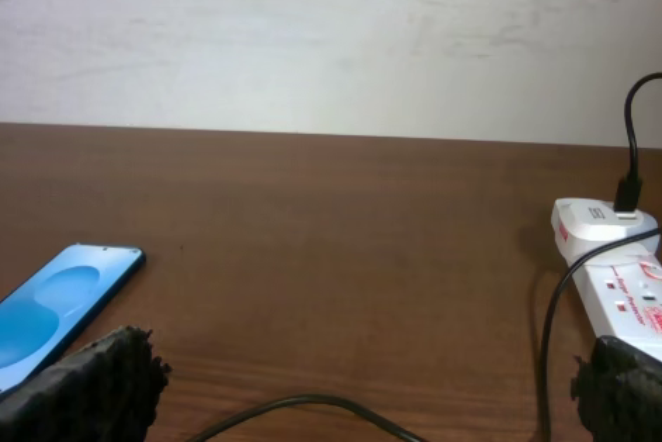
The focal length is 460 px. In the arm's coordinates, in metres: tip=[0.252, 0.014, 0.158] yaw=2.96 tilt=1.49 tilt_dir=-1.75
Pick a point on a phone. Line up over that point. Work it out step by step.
Phone: at (21, 335)
Where the gripper would land: below the image
Gap right in the image ≈ -0.241 m
Gap up in the image ≈ 0.152 m
Image right, in the arm's axes = (cos(yaw), sin(yaw)) = (cos(2.96), sin(2.96)) = (-0.984, 0.181)
Image up, in the arm's axes = (-sin(yaw), cos(yaw)) = (-0.181, -0.984)
Move = gap right * image right + gap up * image up = -0.241 * (-0.984, 0.181) + 0.152 * (-0.181, -0.984) = (0.210, -0.193) m
Target = tip + move = (0.252, 0.014) + (0.210, -0.193) = (0.462, -0.179) m
Length of the move = sqrt(0.210^2 + (-0.193)^2) = 0.285 m
Already lined up (within 0.02 m)? 0.285 >= 0.02, so no
